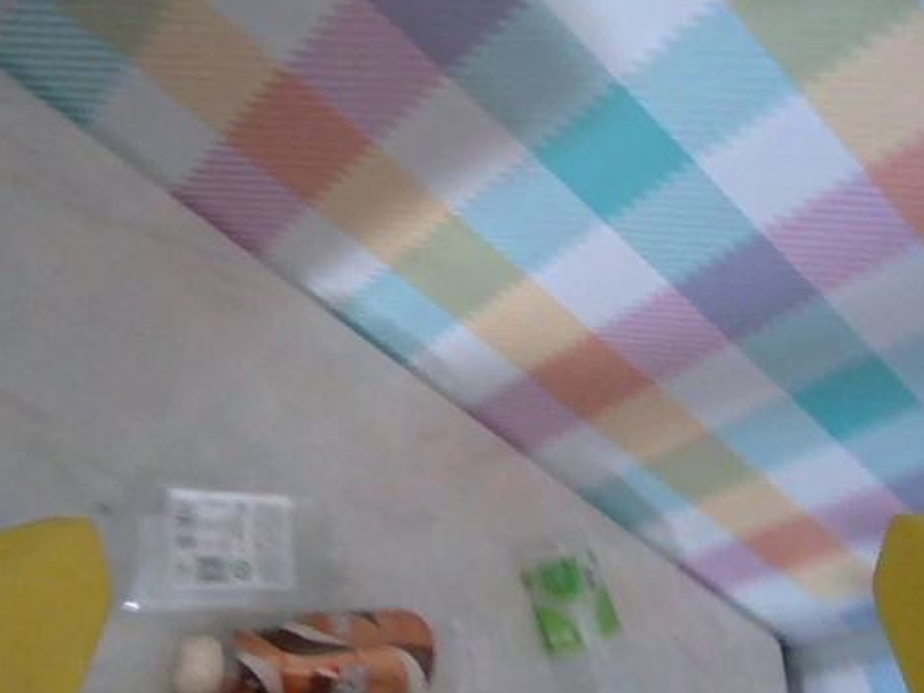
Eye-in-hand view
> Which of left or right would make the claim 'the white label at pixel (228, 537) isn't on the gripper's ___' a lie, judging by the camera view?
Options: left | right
left
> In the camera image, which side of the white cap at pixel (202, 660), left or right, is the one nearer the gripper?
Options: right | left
right
